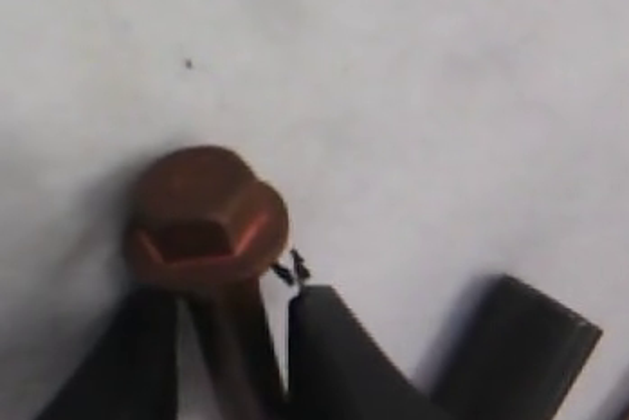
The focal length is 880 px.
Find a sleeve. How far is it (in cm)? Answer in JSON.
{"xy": [523, 361], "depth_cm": 14.7}
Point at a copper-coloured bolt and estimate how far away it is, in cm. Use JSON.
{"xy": [213, 226], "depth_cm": 10.0}
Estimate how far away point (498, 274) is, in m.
0.165
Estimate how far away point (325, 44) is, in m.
0.127
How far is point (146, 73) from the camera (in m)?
0.115
